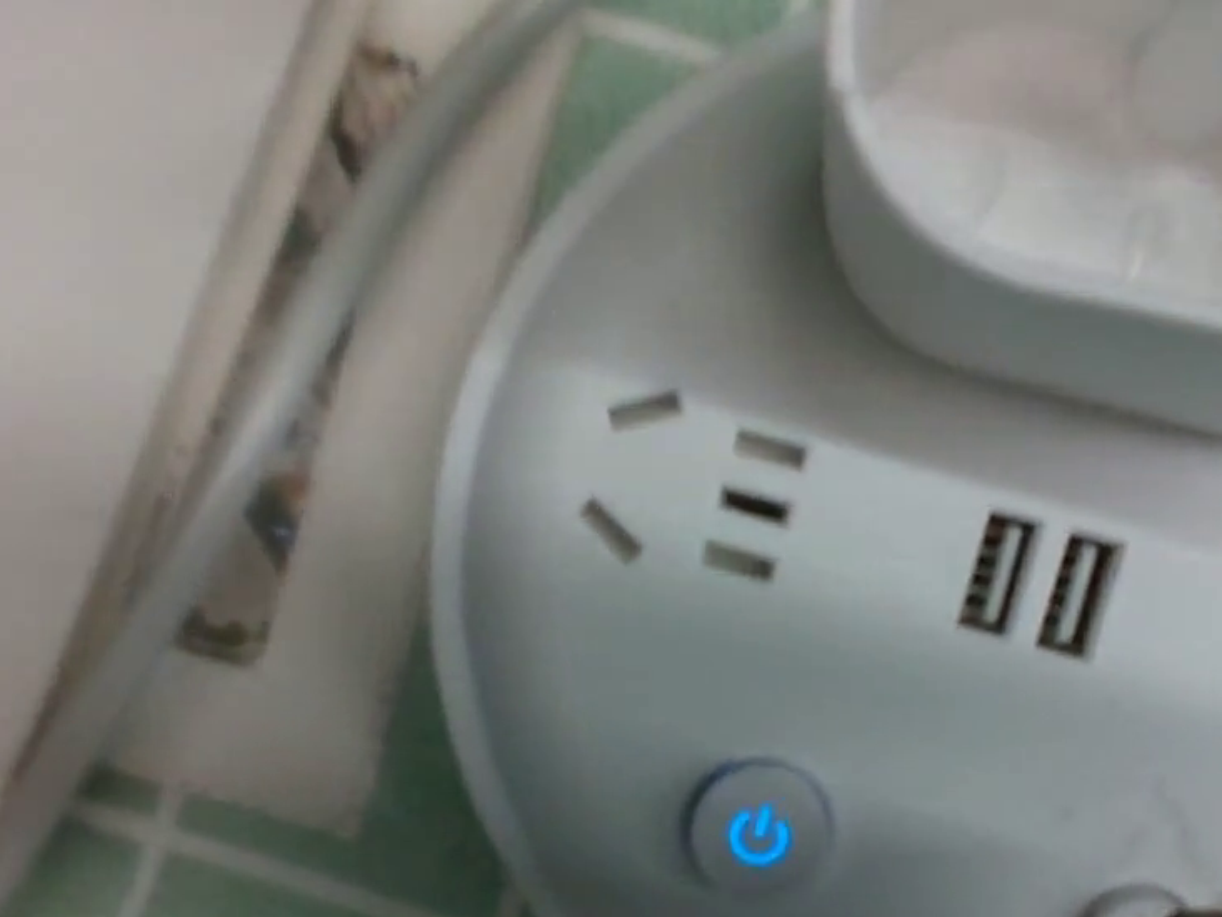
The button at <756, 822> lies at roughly 6.5 inches from the camera.
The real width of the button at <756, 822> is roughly 0.6 inches.
